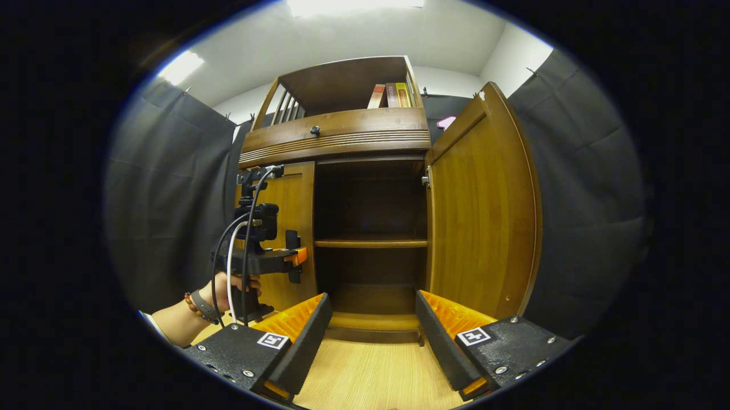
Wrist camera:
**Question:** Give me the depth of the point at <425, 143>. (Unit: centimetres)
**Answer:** 40.2 cm.

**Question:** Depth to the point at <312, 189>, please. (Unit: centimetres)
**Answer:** Around 46.2 cm.

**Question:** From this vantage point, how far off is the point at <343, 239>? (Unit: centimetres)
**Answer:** Estimated at 51.0 cm.

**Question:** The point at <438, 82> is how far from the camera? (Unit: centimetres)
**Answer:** 106.1 cm or so.

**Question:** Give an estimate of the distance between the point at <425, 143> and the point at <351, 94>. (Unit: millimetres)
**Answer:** My estimate is 714 mm.

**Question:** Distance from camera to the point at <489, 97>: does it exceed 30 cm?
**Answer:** No

